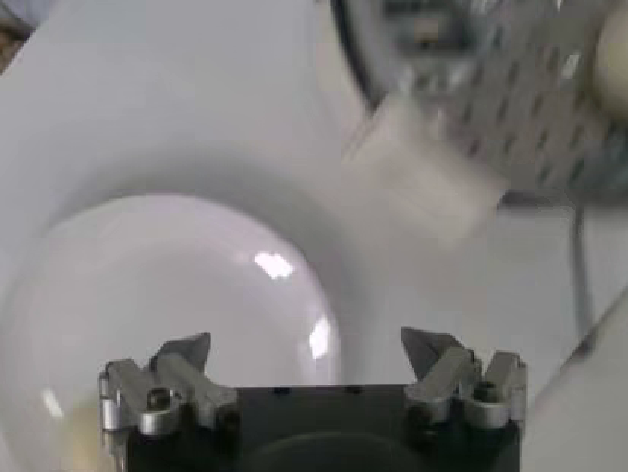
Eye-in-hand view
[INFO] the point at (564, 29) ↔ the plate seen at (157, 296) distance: 38.3 cm
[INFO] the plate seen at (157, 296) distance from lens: 45.6 cm
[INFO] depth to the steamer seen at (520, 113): 33.5 cm
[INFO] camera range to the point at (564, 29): 33.0 cm
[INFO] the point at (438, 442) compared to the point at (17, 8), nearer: The point at (438, 442)
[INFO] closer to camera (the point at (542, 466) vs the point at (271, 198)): The point at (271, 198)
